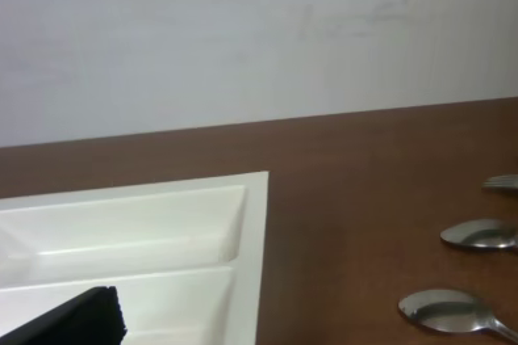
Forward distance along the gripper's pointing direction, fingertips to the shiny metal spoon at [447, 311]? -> 0.160 meters
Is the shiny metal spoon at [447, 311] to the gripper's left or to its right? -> right
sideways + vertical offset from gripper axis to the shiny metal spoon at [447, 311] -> 0.091 meters to the right, 0.159 meters down
